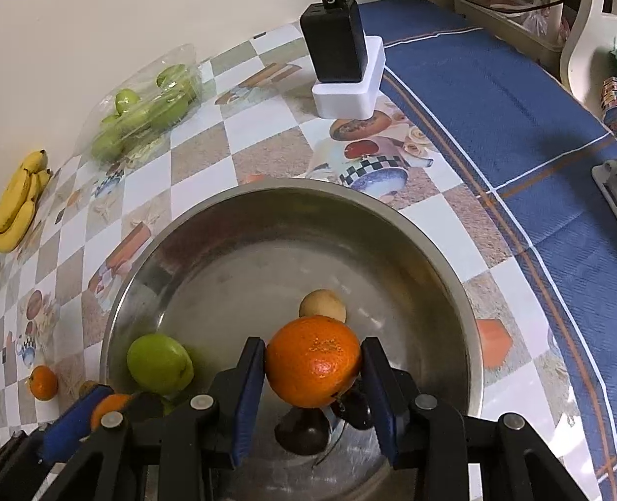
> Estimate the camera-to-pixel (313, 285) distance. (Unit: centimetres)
Approximately 18.4 cm
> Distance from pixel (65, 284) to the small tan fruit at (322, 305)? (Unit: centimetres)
Approximately 30.0 cm
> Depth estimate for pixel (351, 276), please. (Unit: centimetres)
Approximately 17.8 cm
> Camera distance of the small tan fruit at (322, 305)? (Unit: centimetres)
Approximately 15.6 cm
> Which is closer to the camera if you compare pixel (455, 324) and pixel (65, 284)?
Pixel (455, 324)
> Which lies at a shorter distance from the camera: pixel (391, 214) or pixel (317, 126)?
Pixel (391, 214)
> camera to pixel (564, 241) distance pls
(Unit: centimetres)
Approximately 15.0 cm
